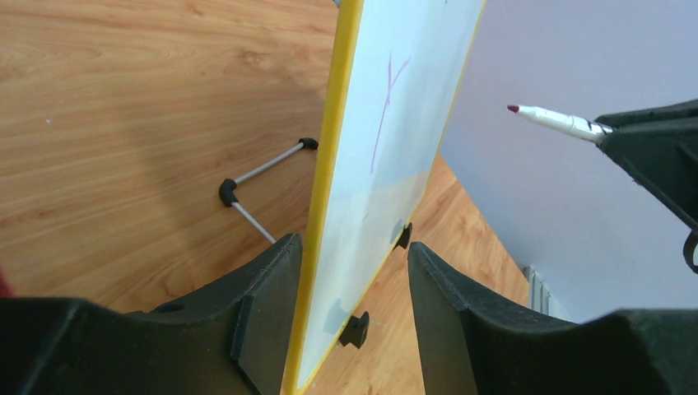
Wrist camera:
Operator: I'd like the distance from the camera to the desk at (123,99).
A: 26.6cm
B: 39.1cm
Robot: A
Operator: What's the z-distance of pixel (388,67) from the camera?
A: 33.0cm
B: 15.0cm
C: 48.8cm
D: 22.3cm
Robot: B
Operator: What depth does the camera see pixel (211,374) at?
A: 6.1cm
B: 9.1cm
Robot: A
